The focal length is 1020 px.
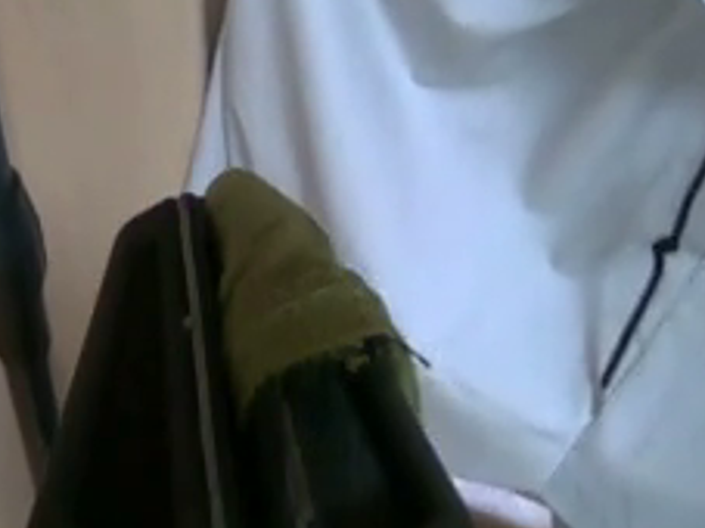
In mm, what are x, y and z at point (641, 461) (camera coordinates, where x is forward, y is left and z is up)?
(586, -151, -106)

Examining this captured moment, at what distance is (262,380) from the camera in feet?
0.339

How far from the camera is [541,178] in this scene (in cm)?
58.0

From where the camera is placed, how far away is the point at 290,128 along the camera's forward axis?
592 millimetres

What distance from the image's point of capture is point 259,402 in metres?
0.101

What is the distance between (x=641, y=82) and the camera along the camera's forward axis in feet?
1.635

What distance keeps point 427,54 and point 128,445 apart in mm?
481

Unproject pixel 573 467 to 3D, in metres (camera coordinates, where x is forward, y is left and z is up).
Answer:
(0.608, -0.121, -0.114)

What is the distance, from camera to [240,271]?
120 millimetres

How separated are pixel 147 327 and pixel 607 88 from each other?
1.432 ft

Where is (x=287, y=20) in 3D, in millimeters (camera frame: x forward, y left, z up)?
(554, 35, 132)

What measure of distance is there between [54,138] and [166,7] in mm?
154

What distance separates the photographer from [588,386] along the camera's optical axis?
23.38 inches

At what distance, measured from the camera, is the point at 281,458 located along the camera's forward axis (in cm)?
9.5

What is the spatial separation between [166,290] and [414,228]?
48.3cm

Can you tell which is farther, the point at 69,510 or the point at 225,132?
the point at 225,132

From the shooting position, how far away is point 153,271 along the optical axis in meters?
0.122

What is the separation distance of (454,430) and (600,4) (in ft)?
0.850
